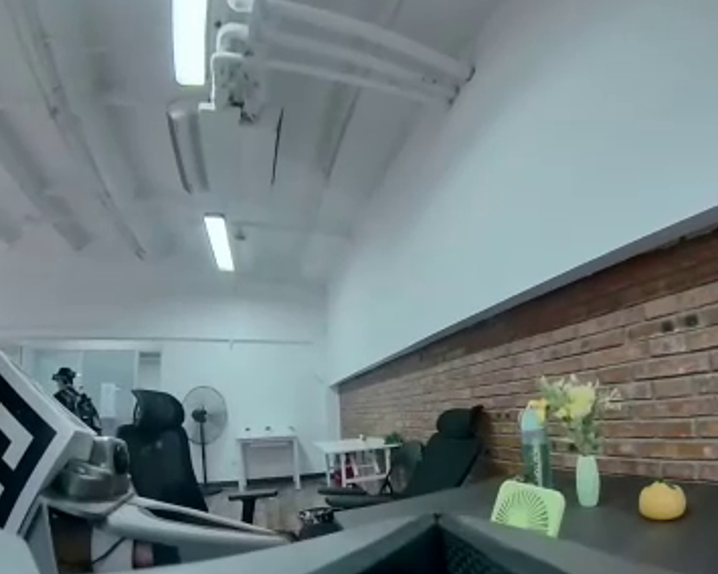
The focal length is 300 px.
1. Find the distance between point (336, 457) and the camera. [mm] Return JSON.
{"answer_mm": 2698}
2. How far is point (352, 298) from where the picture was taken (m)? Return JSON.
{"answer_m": 3.511}
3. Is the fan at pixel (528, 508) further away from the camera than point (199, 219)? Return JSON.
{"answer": false}
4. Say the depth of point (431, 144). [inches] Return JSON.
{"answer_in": 78.3}
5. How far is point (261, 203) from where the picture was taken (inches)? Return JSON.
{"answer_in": 125.6}
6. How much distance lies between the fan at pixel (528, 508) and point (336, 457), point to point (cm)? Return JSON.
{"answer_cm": 277.4}
